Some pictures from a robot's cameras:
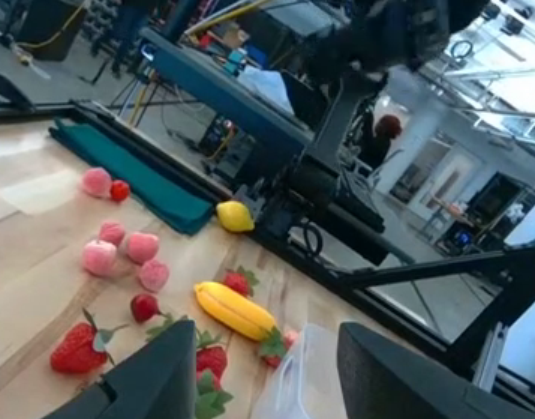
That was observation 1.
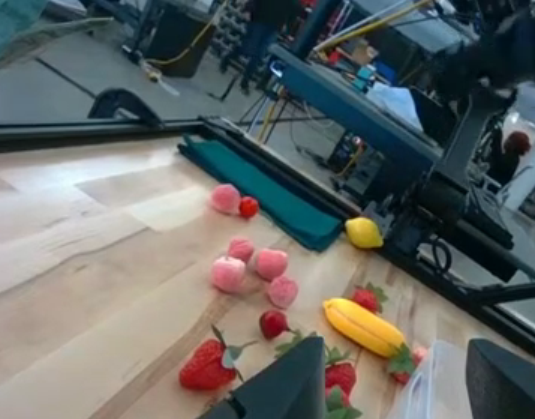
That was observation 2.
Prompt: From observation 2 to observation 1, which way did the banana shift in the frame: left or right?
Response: Left

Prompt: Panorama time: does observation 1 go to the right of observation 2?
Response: Yes

